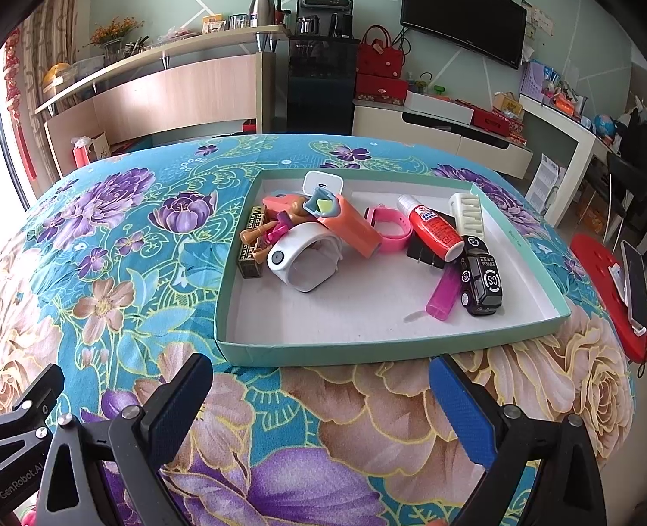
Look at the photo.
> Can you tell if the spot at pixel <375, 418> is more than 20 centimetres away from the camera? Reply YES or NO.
NO
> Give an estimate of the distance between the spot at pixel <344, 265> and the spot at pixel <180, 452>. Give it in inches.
around 7.5 inches
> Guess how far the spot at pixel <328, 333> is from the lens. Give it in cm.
around 18.0 centimetres
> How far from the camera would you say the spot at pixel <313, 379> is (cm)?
around 15.6 centimetres
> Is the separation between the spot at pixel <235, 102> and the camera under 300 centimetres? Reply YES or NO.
YES
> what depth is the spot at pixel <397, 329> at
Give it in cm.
around 18.4 centimetres
